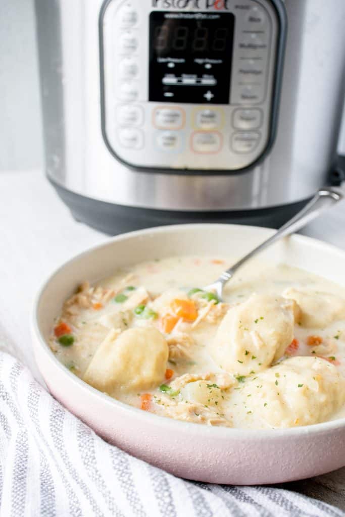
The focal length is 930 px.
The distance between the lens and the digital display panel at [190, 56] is 0.700 m.
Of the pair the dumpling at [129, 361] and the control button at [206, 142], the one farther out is the control button.
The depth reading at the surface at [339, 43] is 0.729 m.
